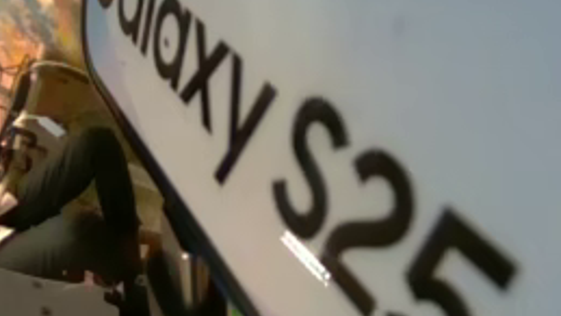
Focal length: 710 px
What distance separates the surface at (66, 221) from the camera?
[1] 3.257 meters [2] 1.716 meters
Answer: [2]
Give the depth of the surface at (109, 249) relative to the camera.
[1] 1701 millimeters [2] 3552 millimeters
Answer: [1]
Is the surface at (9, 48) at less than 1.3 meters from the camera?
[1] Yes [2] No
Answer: [2]
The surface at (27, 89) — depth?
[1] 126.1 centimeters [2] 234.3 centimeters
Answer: [2]
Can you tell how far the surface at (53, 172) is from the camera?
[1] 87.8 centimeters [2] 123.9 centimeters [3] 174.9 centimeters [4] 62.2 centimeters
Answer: [3]
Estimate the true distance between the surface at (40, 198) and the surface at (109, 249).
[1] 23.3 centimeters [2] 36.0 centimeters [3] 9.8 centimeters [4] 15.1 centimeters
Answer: [1]
